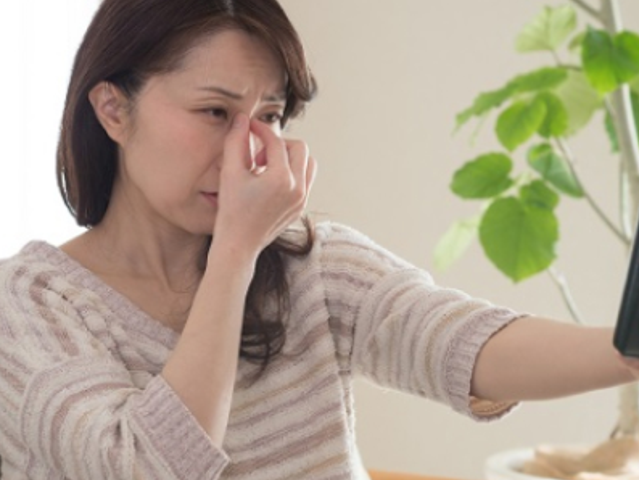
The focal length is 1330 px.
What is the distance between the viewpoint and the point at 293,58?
145 centimetres

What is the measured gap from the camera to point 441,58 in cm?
351

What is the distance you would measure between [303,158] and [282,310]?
0.22 metres

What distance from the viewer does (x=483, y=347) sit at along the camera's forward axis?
4.52ft

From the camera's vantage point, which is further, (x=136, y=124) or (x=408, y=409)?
(x=408, y=409)

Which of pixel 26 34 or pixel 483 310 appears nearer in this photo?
pixel 483 310

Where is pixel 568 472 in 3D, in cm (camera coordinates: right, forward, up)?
(46, 243, -43)

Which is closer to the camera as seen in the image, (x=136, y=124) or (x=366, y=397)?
(x=136, y=124)

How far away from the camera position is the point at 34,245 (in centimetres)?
153

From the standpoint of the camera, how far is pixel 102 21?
146 cm

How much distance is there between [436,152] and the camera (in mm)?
3536

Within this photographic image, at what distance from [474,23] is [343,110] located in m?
0.42

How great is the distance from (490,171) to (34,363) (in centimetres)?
137

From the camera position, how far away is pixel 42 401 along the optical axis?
1.30m

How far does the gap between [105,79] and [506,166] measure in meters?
1.23

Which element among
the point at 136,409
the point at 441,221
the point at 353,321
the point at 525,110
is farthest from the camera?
the point at 441,221

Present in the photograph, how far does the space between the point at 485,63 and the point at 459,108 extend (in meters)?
0.14

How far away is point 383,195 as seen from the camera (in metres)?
3.58

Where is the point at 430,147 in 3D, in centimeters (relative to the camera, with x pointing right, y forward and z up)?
(30, 354, 25)

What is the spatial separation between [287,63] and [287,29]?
0.15 feet

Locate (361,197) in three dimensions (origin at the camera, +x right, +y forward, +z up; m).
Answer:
(0.11, 3.60, 0.12)

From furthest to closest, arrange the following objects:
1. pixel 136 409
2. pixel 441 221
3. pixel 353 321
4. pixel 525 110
pixel 441 221
pixel 525 110
pixel 353 321
pixel 136 409

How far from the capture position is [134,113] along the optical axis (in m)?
1.45
